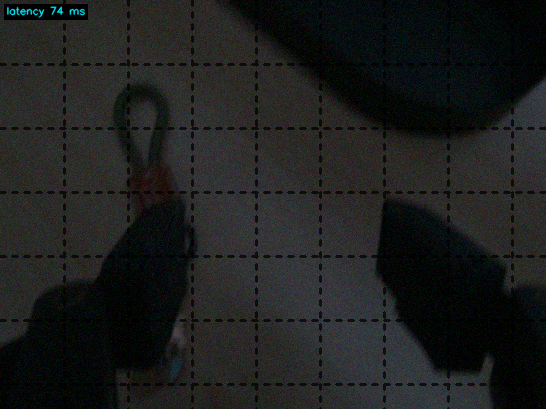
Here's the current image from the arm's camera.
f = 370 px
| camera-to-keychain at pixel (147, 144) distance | 8.8 inches |
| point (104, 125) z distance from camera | 8.9 inches |
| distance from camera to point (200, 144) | 8.9 inches |
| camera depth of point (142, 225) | 3.2 inches |
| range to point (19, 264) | 7.5 inches |
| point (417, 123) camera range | 9.1 inches |
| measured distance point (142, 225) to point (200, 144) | 6.0 inches |
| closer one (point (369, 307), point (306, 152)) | Point (369, 307) |
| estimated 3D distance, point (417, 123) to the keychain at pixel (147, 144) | 6.5 inches |
